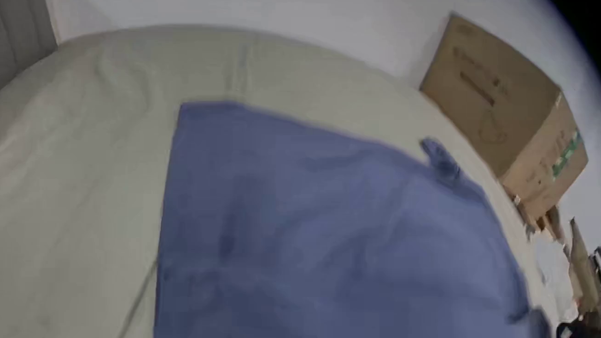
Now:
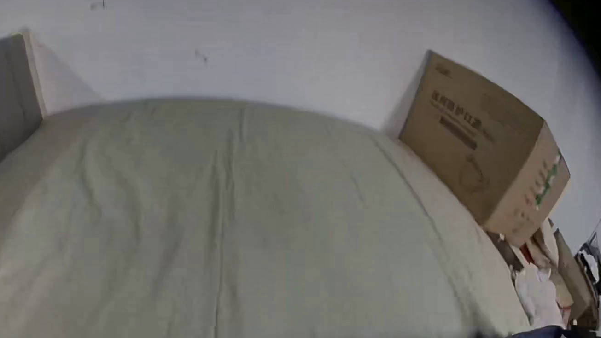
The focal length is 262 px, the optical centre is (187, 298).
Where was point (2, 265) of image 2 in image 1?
[8, 139]
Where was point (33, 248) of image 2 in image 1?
[42, 122]
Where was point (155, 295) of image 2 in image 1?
[163, 142]
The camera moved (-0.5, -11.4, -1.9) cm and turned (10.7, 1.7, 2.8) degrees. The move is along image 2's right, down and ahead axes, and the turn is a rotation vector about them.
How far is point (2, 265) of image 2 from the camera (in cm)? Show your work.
Same point in image 1: (8, 139)
Lens distortion: too large to triangulate
Depth ~ 31.8 cm
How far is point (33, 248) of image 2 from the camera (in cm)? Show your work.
Same point in image 1: (42, 122)
Lens distortion: too large to triangulate
Depth ~ 33.6 cm
